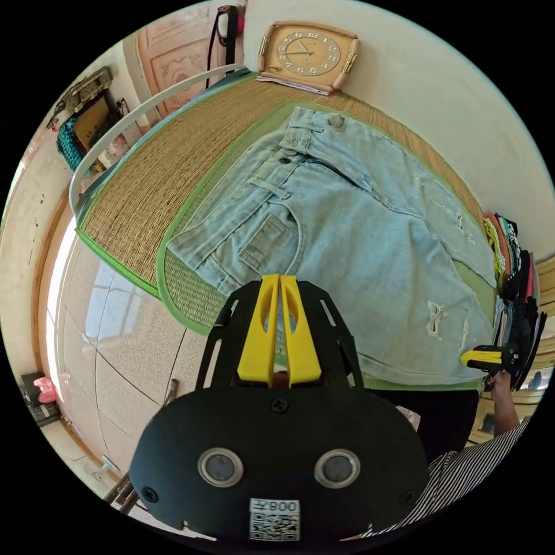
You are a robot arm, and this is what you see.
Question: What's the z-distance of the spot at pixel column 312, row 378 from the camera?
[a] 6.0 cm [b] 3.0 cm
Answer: a

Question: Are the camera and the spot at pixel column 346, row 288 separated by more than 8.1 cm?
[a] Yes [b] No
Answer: a

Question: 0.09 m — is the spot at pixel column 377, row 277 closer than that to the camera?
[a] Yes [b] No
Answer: b

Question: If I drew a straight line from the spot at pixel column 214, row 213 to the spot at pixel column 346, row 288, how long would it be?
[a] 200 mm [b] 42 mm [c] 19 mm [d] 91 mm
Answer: a

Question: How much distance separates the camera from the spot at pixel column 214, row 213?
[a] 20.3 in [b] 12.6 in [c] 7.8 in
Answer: c

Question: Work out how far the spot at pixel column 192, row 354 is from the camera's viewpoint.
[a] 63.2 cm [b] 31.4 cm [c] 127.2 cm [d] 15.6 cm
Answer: a

